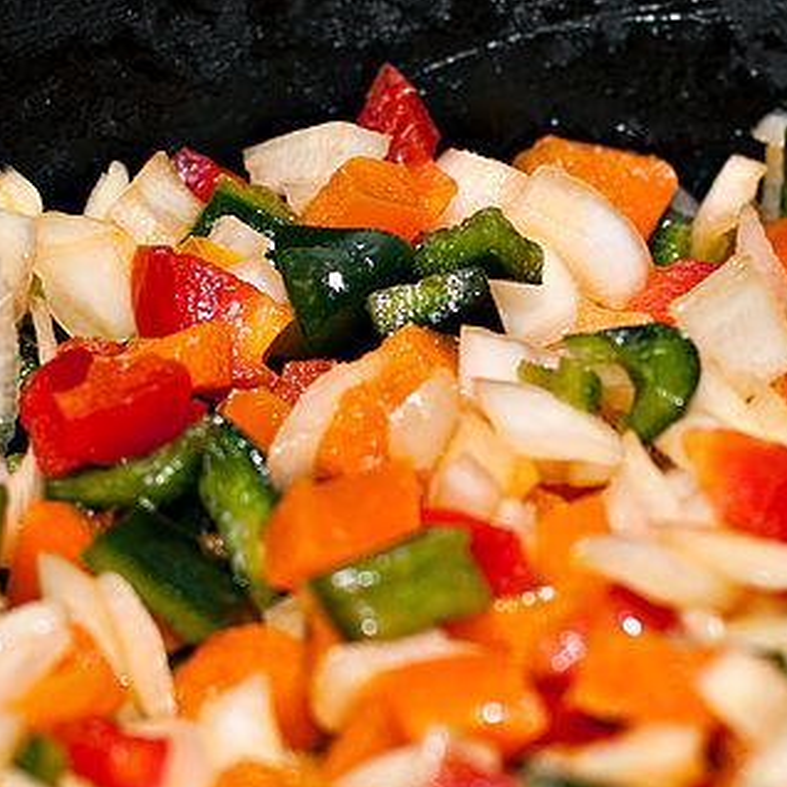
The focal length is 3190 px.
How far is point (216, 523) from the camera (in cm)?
26.3
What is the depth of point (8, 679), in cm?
24.3
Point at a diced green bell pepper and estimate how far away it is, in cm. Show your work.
Location: (404, 587)
Edge pixels: (322, 607), (478, 567)
Apparent size = √((478 − 322)² + (607 − 567)²) = 161 px
Physical size ≈ 1.2 cm
Distance = focal length × physical size / apparent size = 3190 × 1.2 / 161 = 23.8 cm
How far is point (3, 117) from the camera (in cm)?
28.9
